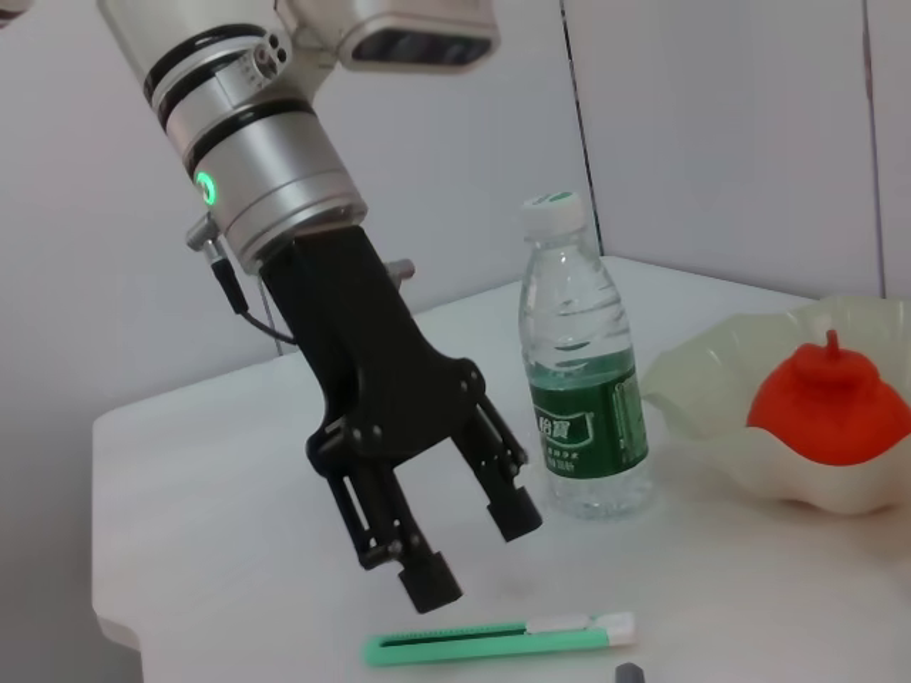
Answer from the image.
Question: What distance is the fruit plate at 703,383 from the camera at?
Options: 93.6 cm | 53.3 cm
Answer: 53.3 cm

Question: Can u tell how long the bottle at 577,342 is
Options: 17.6 cm | 30.2 cm
Answer: 17.6 cm

Question: Width across the bottle at 577,342, please.
Options: 5.6 cm | 10.7 cm
Answer: 5.6 cm

